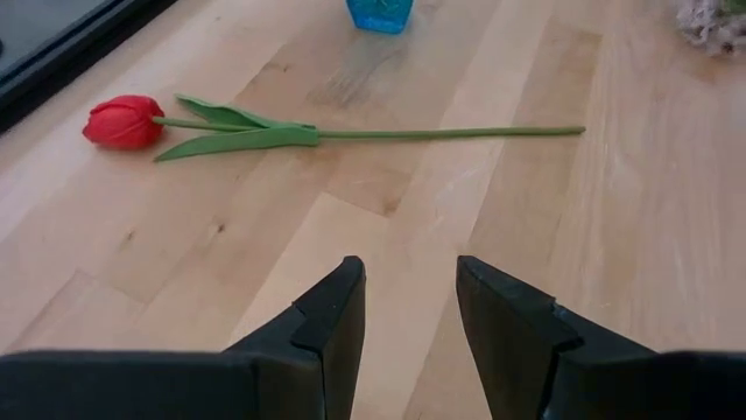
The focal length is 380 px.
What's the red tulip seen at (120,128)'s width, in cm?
Around 3.8 centimetres across.
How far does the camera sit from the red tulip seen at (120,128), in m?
It's roughly 0.228 metres from the lens.
